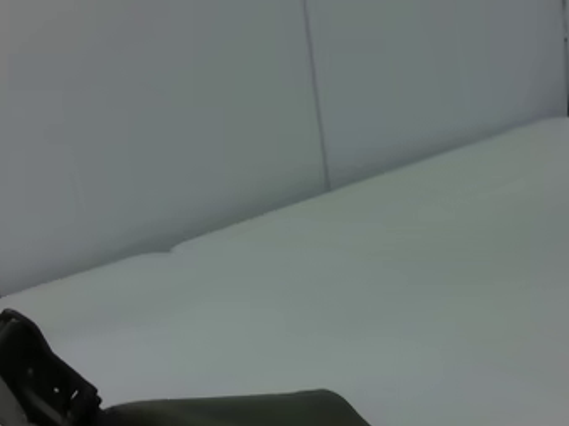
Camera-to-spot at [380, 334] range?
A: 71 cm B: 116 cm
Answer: A
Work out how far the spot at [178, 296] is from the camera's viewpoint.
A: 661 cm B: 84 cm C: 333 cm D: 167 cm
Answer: B
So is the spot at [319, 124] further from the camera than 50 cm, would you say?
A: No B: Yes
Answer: B
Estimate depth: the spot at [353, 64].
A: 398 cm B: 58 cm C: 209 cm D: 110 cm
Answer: D
